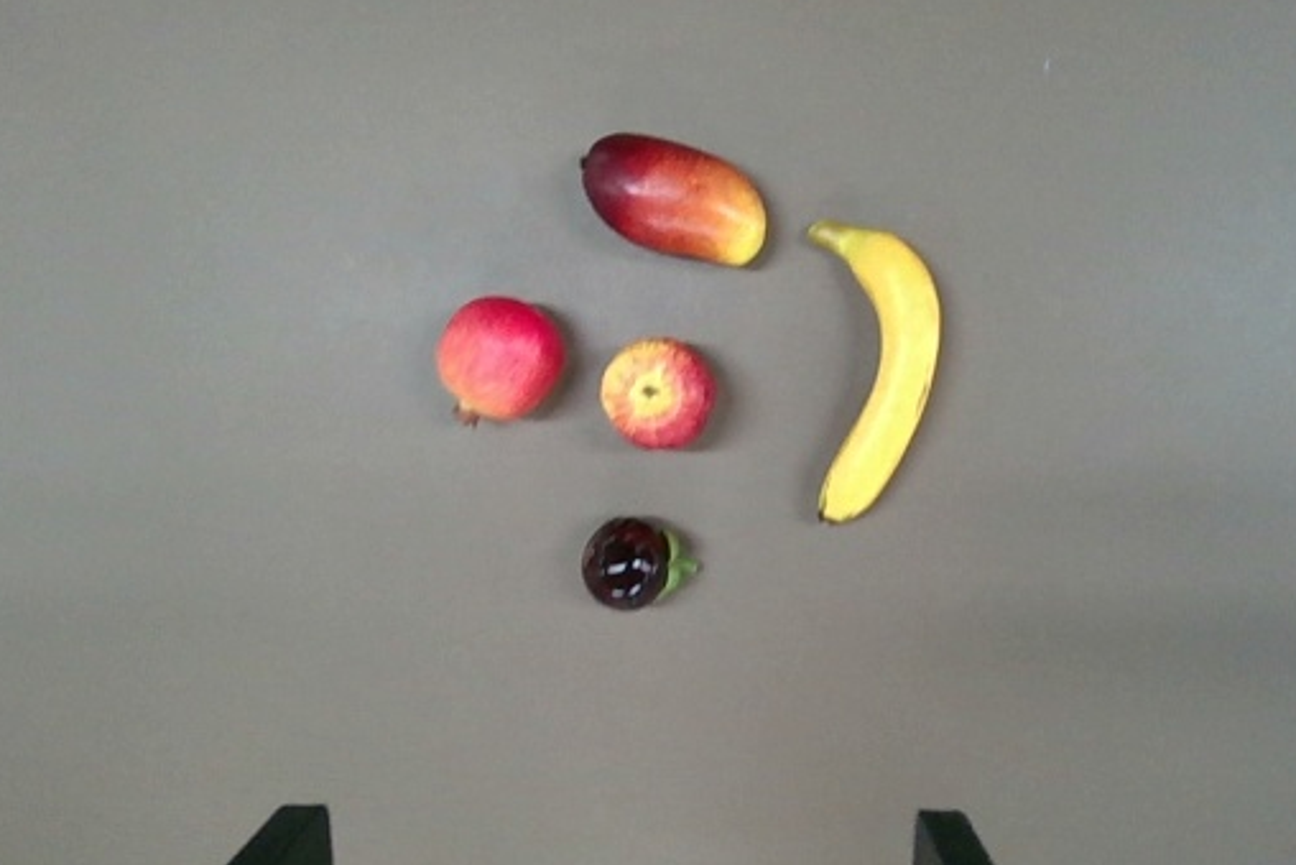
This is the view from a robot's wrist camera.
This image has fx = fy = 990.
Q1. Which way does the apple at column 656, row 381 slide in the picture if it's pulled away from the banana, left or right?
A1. left

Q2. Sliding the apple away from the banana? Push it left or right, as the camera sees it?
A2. left

